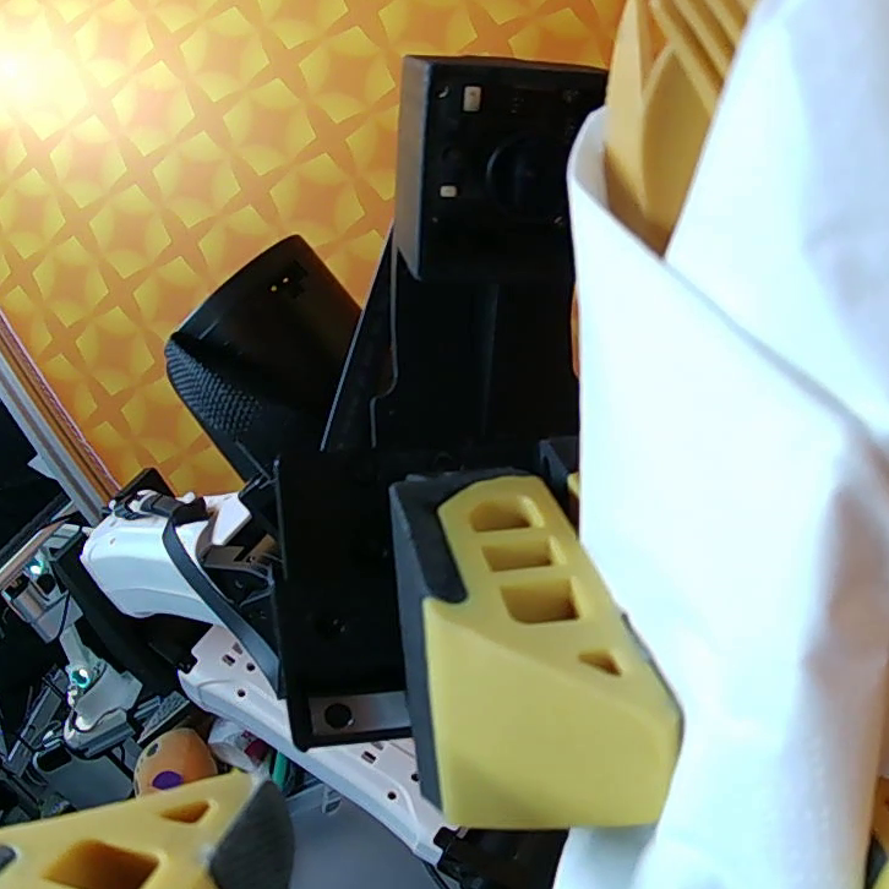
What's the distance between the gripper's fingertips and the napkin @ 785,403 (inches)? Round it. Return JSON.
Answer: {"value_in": 2}
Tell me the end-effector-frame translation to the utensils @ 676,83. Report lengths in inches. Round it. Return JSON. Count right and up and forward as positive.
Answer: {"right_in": 1, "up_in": 3, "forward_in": 1}
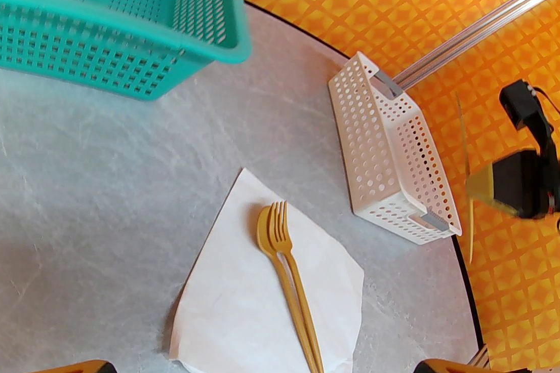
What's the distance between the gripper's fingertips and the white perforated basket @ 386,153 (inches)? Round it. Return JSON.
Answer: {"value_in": 15}
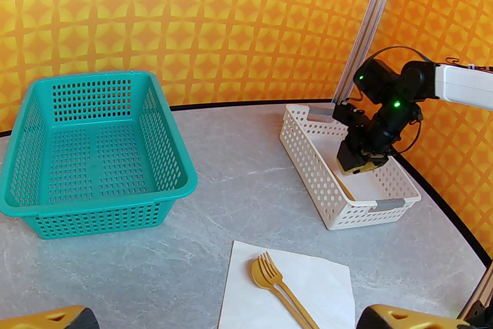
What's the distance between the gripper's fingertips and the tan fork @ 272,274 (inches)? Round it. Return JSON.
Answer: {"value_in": 13}
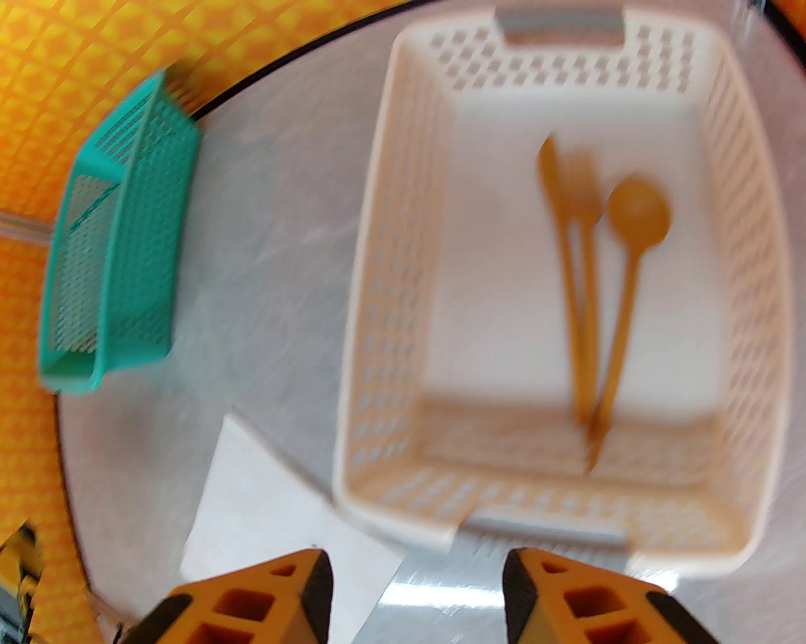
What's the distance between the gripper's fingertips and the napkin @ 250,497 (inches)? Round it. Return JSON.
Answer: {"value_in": 11}
